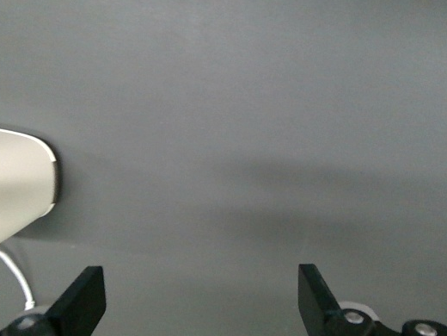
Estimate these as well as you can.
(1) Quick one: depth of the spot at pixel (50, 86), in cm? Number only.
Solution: 49.0
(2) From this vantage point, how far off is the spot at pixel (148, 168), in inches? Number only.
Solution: 20.3
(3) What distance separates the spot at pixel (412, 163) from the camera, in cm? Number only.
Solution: 49.0
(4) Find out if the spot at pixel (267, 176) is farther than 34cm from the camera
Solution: yep
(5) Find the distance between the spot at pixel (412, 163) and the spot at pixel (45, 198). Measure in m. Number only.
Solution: 0.547
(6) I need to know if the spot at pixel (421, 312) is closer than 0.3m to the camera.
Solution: nope
